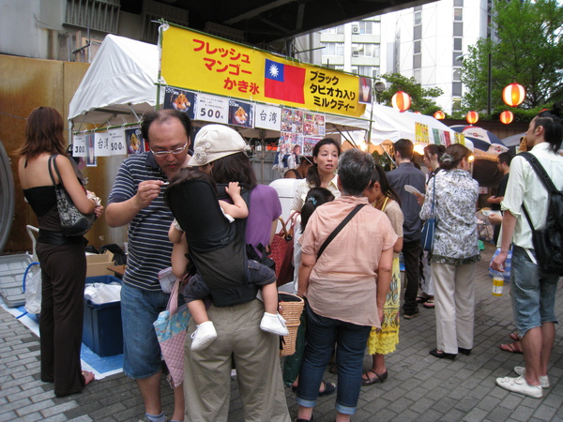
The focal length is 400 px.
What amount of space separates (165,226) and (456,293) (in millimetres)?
2988

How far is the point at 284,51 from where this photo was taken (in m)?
11.1

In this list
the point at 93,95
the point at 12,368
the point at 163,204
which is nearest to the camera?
the point at 163,204

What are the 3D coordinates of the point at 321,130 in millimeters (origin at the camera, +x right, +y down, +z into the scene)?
(543, -1091, 5508)

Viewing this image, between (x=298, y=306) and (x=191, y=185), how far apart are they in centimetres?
103

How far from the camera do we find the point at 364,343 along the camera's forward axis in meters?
2.59

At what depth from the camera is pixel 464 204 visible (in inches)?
152

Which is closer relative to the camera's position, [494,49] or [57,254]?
[57,254]

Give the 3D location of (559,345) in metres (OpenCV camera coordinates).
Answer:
(2.94, 1.43, 4.29)

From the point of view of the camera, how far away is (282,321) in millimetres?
2027

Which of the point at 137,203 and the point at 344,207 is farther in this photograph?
the point at 344,207

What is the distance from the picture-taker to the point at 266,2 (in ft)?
29.8

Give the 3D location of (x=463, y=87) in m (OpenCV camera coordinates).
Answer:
(22.14, -15.05, 49.38)

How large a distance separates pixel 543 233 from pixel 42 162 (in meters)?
3.79

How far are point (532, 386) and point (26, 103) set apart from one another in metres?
7.67

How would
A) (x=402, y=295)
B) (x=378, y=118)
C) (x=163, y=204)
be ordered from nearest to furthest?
1. (x=163, y=204)
2. (x=402, y=295)
3. (x=378, y=118)

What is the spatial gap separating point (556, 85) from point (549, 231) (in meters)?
24.1

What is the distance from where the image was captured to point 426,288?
5781mm

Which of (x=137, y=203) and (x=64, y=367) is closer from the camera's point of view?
(x=137, y=203)

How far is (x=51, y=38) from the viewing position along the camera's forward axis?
7.31 metres

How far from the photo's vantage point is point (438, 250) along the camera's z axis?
3863mm

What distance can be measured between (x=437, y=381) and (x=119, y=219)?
116 inches

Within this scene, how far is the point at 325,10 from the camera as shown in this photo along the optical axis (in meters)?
9.83
